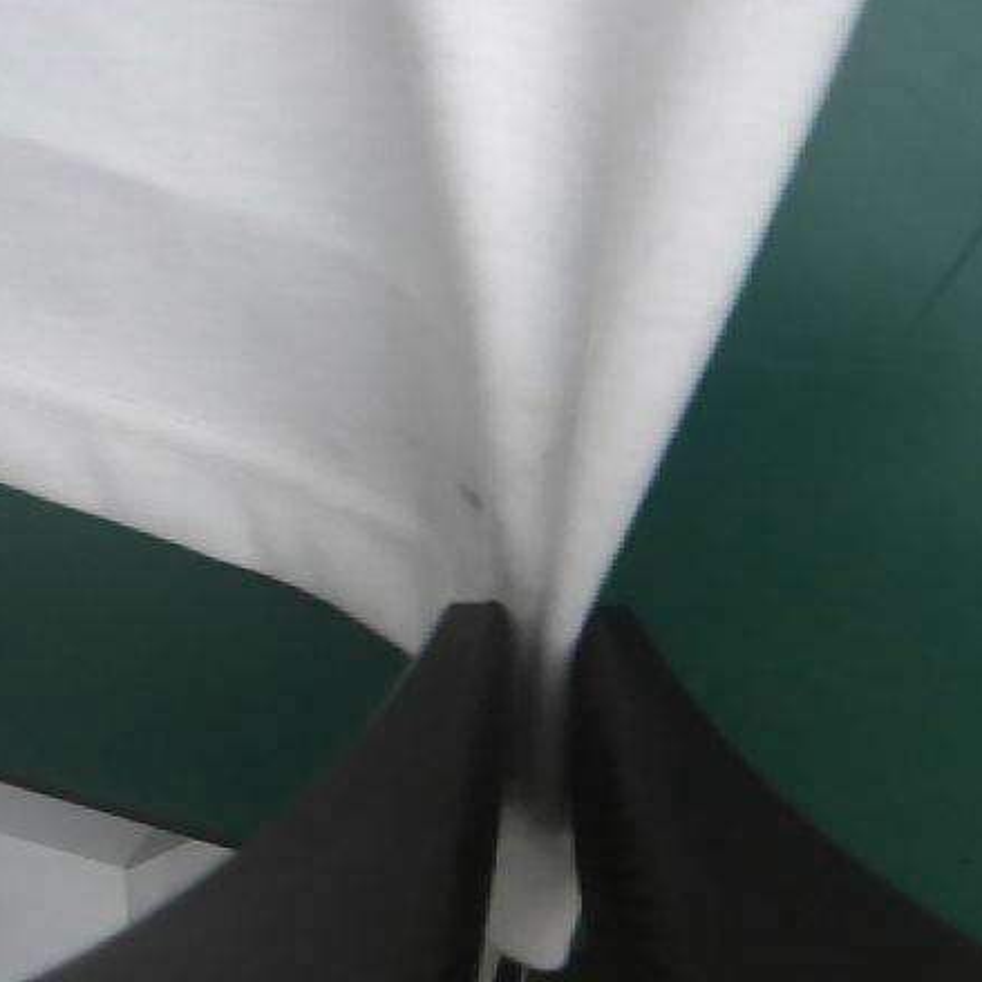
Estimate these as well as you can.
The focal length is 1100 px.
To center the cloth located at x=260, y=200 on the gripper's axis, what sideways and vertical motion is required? 4 centimeters left, then 4 centimeters up.
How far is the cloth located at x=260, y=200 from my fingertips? Approximately 8 centimeters.
